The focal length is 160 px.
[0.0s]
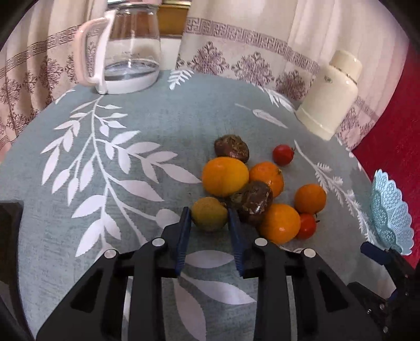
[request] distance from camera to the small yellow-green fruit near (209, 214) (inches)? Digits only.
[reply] 4.4
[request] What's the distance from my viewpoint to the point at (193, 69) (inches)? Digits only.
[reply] 15.8
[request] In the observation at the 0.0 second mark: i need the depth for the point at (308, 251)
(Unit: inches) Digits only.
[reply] 2.6
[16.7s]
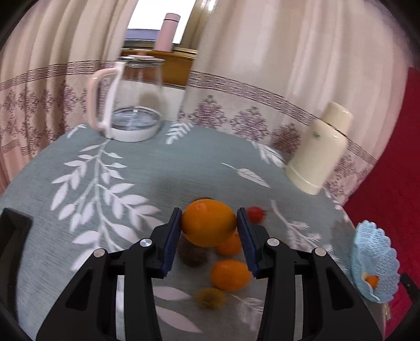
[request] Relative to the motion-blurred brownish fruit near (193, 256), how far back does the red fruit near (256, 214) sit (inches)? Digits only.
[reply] 3.0
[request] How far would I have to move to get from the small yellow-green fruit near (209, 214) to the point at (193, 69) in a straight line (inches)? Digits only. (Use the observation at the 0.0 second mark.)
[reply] 17.3
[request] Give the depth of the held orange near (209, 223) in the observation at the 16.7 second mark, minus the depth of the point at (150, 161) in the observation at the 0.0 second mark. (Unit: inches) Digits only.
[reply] -2.3
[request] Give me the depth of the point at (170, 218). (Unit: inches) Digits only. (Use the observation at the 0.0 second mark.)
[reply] 5.0
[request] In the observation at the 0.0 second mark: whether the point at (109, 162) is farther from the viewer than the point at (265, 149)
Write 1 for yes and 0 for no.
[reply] 0
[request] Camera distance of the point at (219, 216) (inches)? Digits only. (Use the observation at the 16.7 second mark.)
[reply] 4.2
